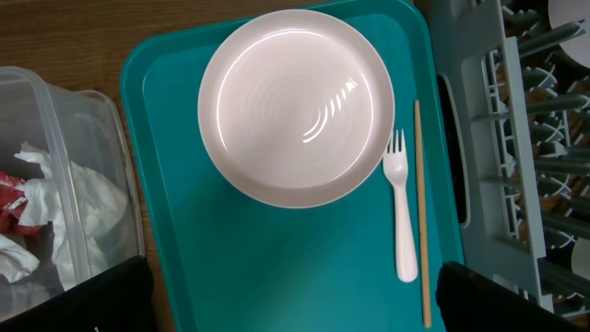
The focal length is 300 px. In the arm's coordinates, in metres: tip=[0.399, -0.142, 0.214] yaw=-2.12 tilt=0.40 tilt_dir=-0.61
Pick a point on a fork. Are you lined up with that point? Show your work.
Fork: pixel (394, 157)
Spot straight below the gripper: (289, 188)
Error right in the picture ≈ 0.105 m
Error up in the picture ≈ 0.031 m
Picture right, in the arm's axes = (cos(yaw), sin(yaw)) = (cos(-2.12), sin(-2.12)) = (-0.522, -0.853)
Picture up, in the arm's axes = (-sin(yaw), cos(yaw)) = (0.853, -0.522)
Move = error right * picture right + error up * picture up = 0.105 * (-0.522, -0.853) + 0.031 * (0.853, -0.522) = (-0.028, -0.106) m
Target = tip + move = (0.399, -0.142) + (-0.028, -0.106) = (0.371, -0.248) m
Length of the move = sqrt((-0.028)^2 + (-0.106)^2) = 0.110 m
Lined up (within 0.02 m)? 0.110 >= 0.02, so no
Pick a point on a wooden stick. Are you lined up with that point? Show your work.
Wooden stick: pixel (425, 273)
Spot straight below the gripper: (289, 188)
Error right in the picture ≈ 0.145 m
Error up in the picture ≈ -0.091 m
Picture right, in the arm's axes = (cos(yaw), sin(yaw)) = (cos(-2.12), sin(-2.12)) = (-0.522, -0.853)
Picture up, in the arm's axes = (-sin(yaw), cos(yaw)) = (0.853, -0.522)
Move = error right * picture right + error up * picture up = 0.145 * (-0.522, -0.853) + (-0.091) * (0.853, -0.522) = (-0.153, -0.076) m
Target = tip + move = (0.399, -0.142) + (-0.153, -0.076) = (0.246, -0.218) m
Length of the move = sqrt((-0.153)^2 + (-0.076)^2) = 0.171 m
Lined up (within 0.02 m)? 0.171 >= 0.02, so no
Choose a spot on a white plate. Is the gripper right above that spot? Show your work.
White plate: pixel (296, 93)
Spot straight below the gripper: (289, 188)
Error right in the picture ≈ 0.006 m
Error up in the picture ≈ 0.094 m
Picture right, in the arm's axes = (cos(yaw), sin(yaw)) = (cos(-2.12), sin(-2.12)) = (-0.522, -0.853)
Picture up, in the arm's axes = (-sin(yaw), cos(yaw)) = (0.853, -0.522)
Move = error right * picture right + error up * picture up = 0.006 * (-0.522, -0.853) + 0.094 * (0.853, -0.522) = (0.077, -0.054) m
Target = tip + move = (0.399, -0.142) + (0.077, -0.054) = (0.476, -0.196) m
Length of the move = sqrt(0.077^2 + (-0.054)^2) = 0.094 m
Lined up (within 0.02 m)? 0.094 >= 0.02, so no
